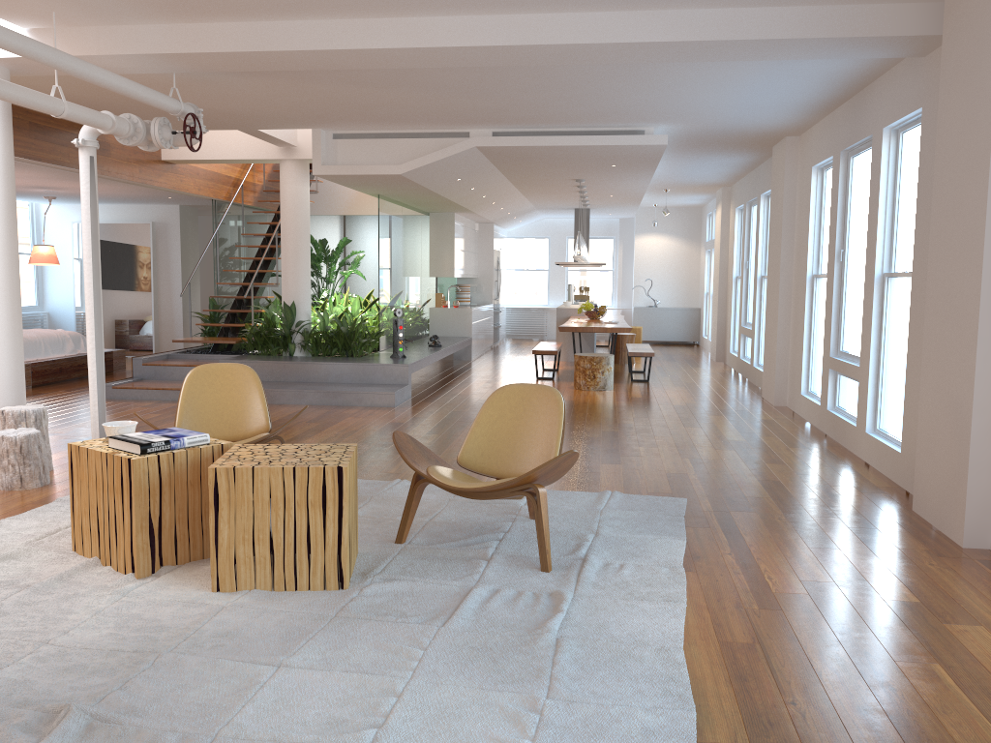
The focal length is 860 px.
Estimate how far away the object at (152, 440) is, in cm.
383.1
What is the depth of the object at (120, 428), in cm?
394.1
